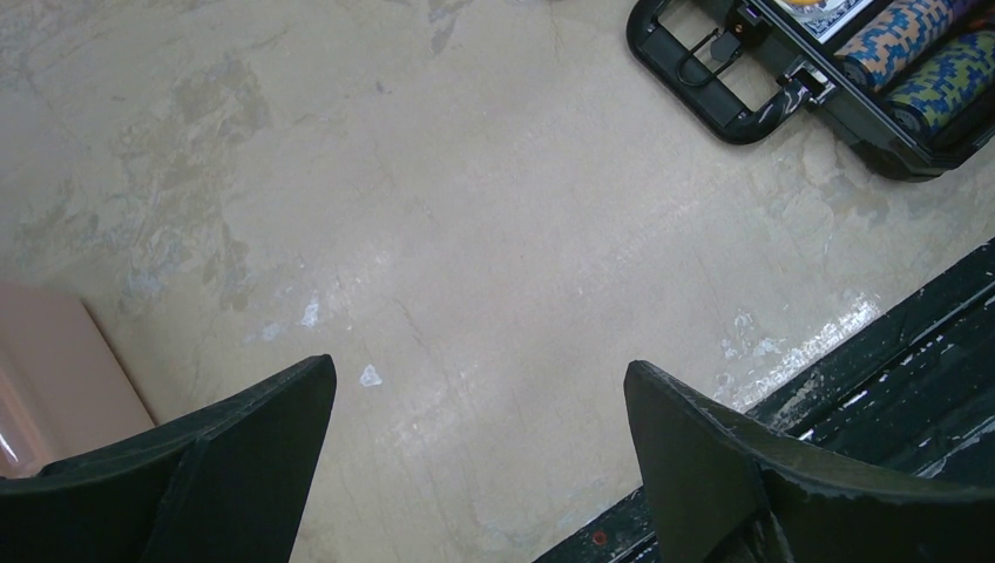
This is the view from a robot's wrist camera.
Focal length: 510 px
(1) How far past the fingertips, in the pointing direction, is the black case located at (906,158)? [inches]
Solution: 7.7 in
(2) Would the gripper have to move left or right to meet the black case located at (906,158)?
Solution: right
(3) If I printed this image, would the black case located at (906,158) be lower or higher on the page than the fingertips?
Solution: higher
